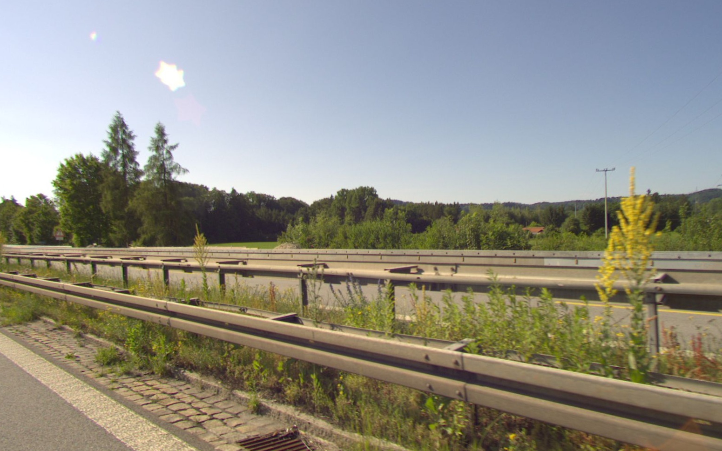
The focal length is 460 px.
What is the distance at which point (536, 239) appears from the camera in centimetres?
1728

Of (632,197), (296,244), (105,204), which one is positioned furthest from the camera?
(105,204)

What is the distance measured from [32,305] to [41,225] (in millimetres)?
79708

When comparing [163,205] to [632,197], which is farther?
[163,205]

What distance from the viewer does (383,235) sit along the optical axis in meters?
22.8

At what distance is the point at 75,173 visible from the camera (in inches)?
2217

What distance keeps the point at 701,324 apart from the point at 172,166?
4935 cm

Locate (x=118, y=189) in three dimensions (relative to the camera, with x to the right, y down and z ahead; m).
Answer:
(-30.25, -4.38, 58.09)

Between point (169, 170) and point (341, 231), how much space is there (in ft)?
93.6

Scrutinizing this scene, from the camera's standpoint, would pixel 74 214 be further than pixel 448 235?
Yes

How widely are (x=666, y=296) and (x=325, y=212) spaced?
2695 cm

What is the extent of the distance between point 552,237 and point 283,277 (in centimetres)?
1402

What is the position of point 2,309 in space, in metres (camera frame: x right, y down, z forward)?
(-7.56, 1.73, 9.76)

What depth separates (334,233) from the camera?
29.1m

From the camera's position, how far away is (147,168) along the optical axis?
46.9 m

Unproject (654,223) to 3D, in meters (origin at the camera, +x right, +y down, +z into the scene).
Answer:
(1.40, -0.01, 2.22)

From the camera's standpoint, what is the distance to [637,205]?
2.30 meters

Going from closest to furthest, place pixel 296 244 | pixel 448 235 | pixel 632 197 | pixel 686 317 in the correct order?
pixel 632 197
pixel 686 317
pixel 448 235
pixel 296 244

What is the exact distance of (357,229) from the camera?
24170 millimetres

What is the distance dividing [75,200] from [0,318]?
5376 cm

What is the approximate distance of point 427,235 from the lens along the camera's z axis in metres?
23.8

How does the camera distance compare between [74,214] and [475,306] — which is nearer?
[475,306]

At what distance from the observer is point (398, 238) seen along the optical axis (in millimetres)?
23231
